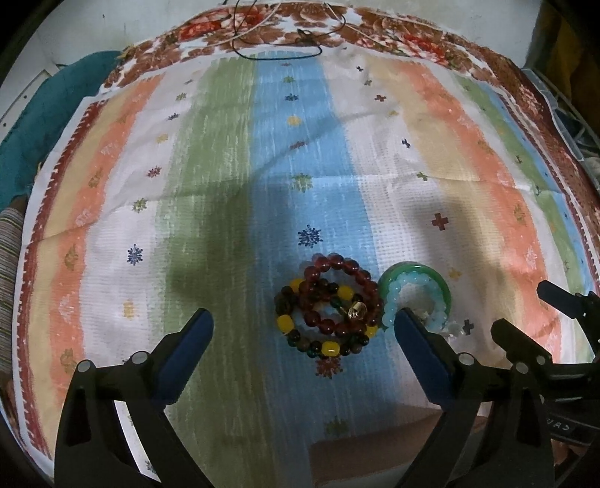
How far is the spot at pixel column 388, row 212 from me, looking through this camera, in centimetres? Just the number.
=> 22.1
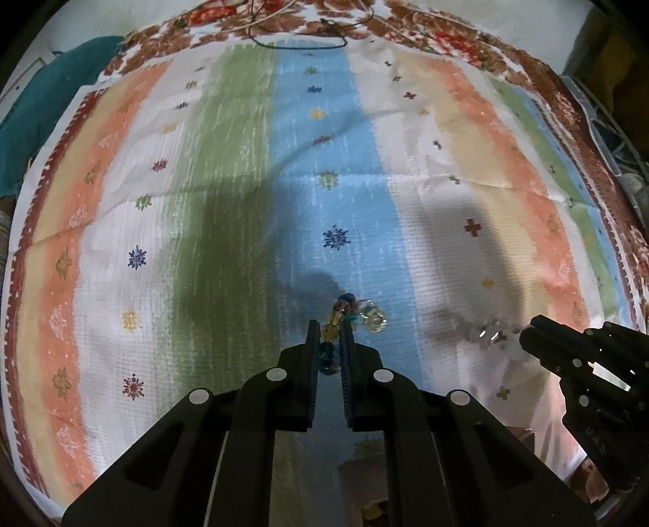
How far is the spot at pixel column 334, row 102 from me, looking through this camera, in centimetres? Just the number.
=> 27.0
